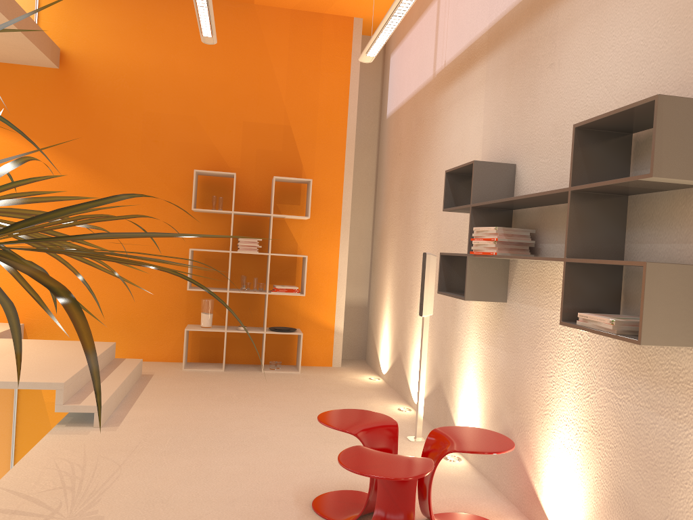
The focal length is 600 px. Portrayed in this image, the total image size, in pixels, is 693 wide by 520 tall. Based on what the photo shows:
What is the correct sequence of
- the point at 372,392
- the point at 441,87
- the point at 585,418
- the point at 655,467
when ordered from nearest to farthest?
the point at 655,467, the point at 585,418, the point at 441,87, the point at 372,392

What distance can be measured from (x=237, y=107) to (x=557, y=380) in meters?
4.70

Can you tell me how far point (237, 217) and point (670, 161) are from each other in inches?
198

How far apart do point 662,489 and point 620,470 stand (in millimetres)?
232

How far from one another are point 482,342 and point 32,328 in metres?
4.69

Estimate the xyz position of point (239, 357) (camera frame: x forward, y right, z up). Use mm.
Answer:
(6463, -1155, -1046)

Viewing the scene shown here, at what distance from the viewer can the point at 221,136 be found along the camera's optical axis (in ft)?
20.9

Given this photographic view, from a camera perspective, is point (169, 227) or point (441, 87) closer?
point (441, 87)

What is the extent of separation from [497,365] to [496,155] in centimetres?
127

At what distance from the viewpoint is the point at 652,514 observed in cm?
215

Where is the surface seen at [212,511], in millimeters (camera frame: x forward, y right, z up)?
(2893, -648, -1212)

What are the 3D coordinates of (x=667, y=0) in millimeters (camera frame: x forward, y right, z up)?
(2233, 1195, 966)

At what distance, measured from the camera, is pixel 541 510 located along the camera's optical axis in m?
2.91

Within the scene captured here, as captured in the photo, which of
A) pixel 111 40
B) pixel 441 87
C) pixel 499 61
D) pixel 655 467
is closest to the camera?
pixel 655 467

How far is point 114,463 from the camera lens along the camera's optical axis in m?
3.43

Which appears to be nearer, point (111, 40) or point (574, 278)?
point (574, 278)

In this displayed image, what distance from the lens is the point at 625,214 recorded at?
2.39m

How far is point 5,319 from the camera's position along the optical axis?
238 inches

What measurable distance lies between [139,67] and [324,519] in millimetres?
5074

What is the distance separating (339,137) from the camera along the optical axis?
659 cm

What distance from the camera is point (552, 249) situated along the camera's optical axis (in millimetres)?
2953

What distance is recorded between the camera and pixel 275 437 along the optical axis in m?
4.06
